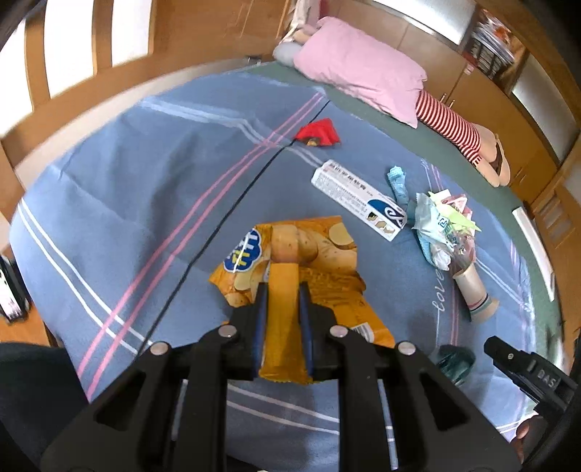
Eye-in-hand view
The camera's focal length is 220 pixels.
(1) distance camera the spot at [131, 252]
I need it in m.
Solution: 0.168m
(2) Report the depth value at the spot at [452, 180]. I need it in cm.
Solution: 46.5cm
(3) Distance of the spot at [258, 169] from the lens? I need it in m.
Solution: 0.280m
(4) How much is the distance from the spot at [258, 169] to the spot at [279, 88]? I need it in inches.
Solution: 12.8in
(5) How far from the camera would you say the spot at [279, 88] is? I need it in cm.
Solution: 46.0cm
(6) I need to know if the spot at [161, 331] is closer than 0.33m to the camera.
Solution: yes
